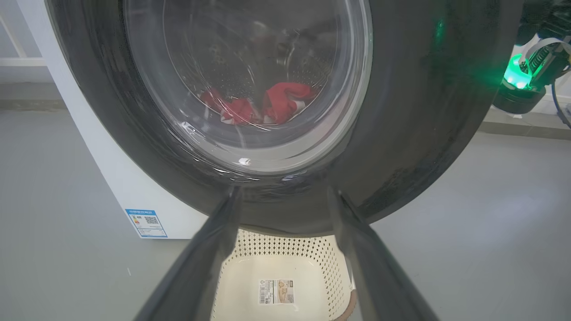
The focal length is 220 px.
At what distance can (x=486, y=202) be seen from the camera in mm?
823

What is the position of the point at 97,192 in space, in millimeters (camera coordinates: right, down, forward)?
(-656, 67, 734)

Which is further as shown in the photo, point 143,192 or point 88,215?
point 88,215

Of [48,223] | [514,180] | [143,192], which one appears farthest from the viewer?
[514,180]

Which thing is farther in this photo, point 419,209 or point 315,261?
point 419,209

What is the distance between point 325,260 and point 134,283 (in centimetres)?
47.4

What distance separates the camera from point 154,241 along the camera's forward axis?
0.611 metres

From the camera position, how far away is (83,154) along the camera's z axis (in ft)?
2.837

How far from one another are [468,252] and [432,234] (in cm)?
10.4

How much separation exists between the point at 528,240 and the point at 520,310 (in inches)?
11.83

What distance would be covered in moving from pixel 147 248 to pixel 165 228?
10.5 centimetres

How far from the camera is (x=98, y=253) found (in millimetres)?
571

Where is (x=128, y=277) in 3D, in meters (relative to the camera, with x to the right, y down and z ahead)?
(-0.397, 0.264, 0.530)

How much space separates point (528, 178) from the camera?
96.2cm

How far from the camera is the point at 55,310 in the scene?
1.504ft

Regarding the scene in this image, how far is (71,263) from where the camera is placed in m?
0.545

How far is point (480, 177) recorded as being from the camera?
94.7 cm
